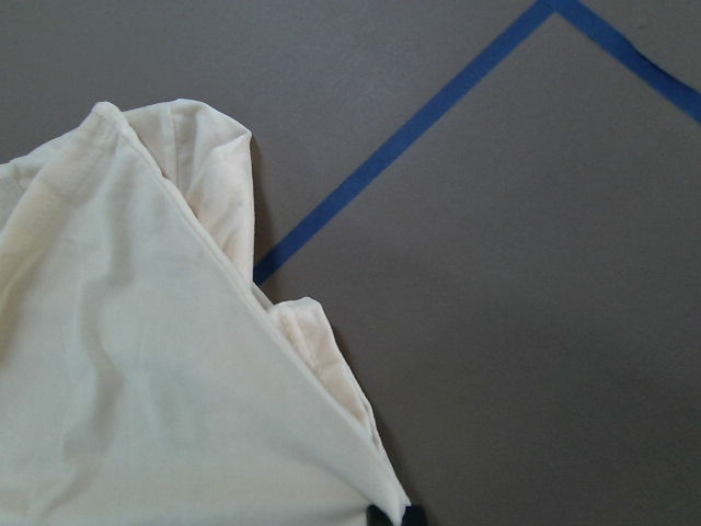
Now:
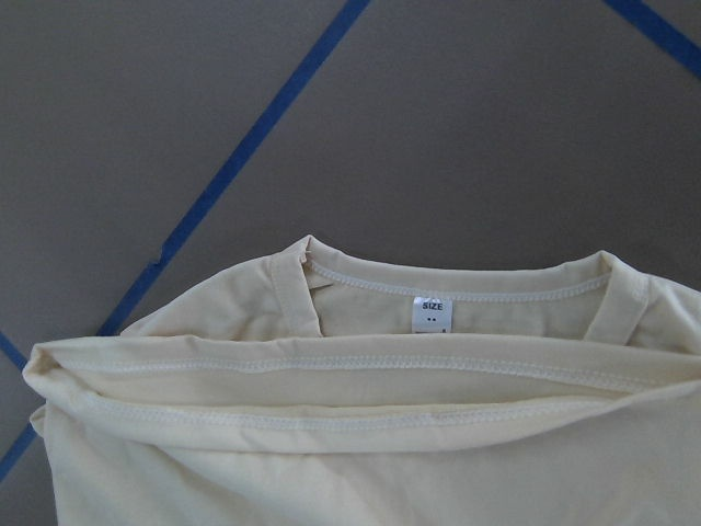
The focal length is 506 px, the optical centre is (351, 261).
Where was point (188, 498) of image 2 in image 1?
out of view
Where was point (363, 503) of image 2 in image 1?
out of view
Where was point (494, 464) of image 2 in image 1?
out of view
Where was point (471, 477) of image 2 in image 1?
out of view
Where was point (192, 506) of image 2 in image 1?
out of view
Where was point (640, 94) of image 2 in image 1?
out of view
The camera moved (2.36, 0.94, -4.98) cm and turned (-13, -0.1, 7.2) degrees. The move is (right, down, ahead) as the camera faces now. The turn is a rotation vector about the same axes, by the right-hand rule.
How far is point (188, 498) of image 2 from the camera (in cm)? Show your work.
Match in image 1: out of view, so can't triangulate
Depth by eye ≈ 28.6 cm
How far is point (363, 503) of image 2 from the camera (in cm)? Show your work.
Match in image 1: out of view, so can't triangulate
Depth by eye ≈ 26.4 cm
